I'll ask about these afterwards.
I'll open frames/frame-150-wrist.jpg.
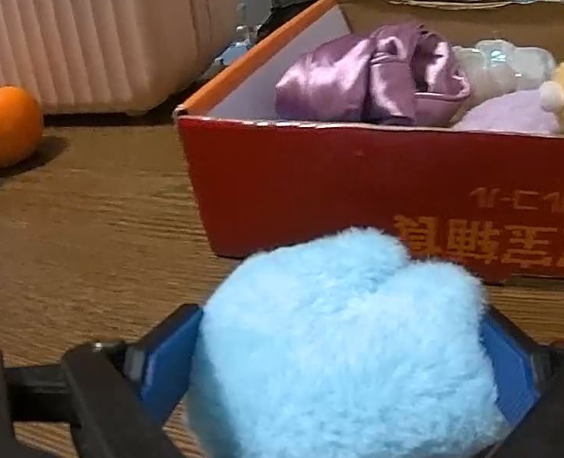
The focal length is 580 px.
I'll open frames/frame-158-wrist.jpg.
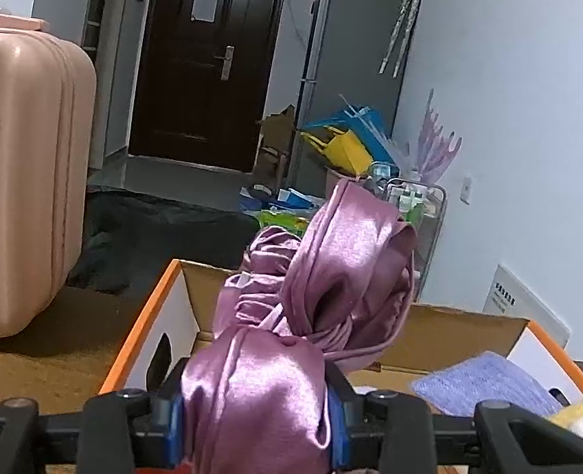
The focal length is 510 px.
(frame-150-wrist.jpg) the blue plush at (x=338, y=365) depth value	11.6 cm
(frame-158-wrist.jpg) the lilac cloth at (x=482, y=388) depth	31.8 cm
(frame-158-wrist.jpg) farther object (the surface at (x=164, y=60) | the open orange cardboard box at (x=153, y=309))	The surface at (x=164, y=60)
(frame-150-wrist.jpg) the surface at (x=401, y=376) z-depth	11.3 cm
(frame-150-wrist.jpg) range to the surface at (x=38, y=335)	23.3 cm
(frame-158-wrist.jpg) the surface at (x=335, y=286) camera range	15.2 cm
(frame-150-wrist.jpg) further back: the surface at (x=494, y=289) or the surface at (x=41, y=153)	The surface at (x=41, y=153)
